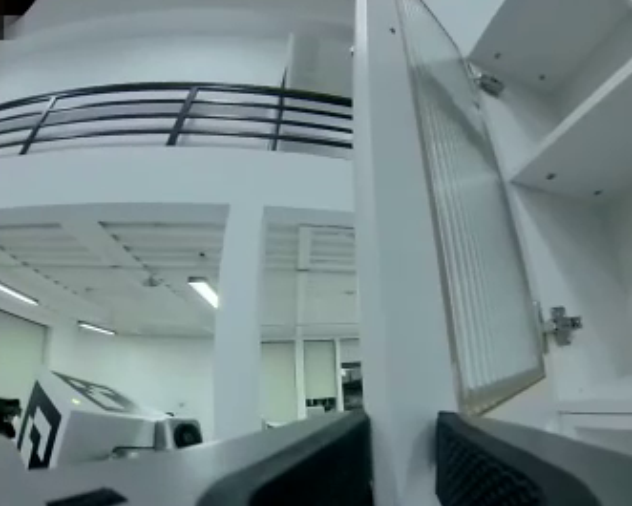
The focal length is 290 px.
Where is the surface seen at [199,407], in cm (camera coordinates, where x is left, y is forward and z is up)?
(208.1, 461.8, -251.6)

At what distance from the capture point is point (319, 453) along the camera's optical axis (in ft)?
0.245

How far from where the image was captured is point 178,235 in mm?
2709

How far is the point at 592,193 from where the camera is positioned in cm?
32.8

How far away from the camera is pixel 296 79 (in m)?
3.507

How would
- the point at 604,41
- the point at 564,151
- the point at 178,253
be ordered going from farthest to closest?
1. the point at 178,253
2. the point at 604,41
3. the point at 564,151

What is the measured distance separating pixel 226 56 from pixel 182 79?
1.829ft

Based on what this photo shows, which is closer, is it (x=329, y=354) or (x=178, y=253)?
(x=178, y=253)

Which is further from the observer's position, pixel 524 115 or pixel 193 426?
pixel 524 115

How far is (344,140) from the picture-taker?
244.2cm

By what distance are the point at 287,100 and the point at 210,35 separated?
1650 mm

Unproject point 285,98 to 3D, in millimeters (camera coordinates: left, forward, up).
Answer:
(327, 2557, 1386)

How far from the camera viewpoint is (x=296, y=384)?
5.643 meters

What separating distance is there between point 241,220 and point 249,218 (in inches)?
1.85

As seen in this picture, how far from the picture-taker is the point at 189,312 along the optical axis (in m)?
4.506

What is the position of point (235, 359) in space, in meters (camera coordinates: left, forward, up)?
(0.442, 1.523, -0.553)

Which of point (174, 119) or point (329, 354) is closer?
point (174, 119)

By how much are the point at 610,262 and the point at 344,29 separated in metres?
3.662

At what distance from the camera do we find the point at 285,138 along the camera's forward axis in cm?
238.1

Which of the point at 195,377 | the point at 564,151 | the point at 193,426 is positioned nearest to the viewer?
the point at 193,426

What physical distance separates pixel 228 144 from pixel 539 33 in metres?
2.294

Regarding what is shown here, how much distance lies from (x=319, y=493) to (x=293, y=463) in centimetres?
1.7

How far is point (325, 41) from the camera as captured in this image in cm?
308.6
